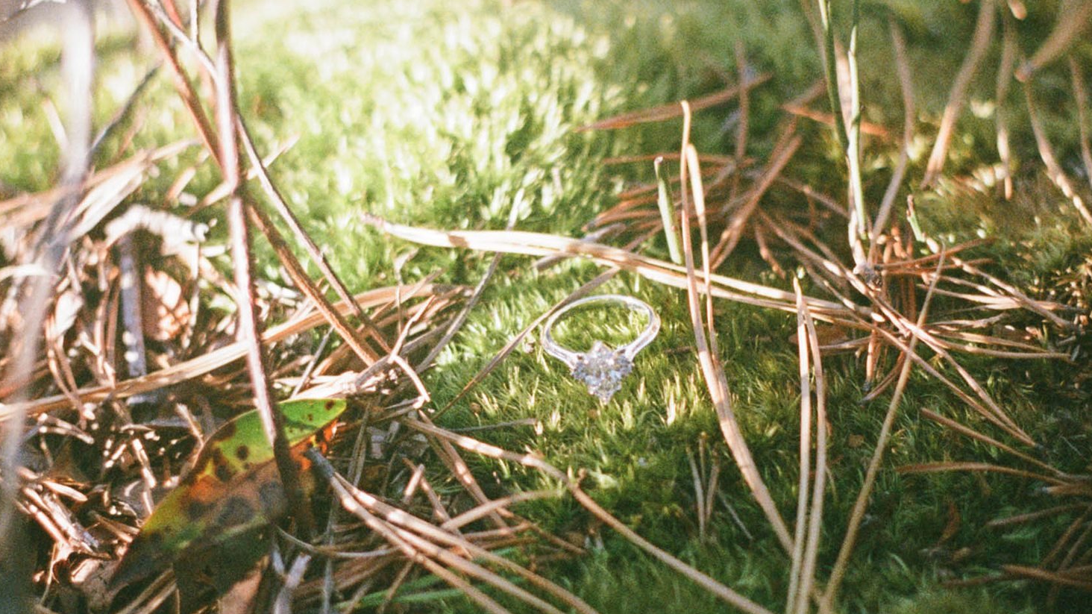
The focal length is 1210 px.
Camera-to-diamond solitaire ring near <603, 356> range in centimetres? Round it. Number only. 22
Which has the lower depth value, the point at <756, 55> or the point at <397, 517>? point at <397, 517>
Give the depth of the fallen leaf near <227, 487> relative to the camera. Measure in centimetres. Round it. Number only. 20
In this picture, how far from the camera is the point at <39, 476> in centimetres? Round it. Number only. 22
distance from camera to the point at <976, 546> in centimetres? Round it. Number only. 20
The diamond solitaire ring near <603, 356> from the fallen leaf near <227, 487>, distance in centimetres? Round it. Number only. 7
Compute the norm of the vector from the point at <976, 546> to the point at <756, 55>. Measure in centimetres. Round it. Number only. 14
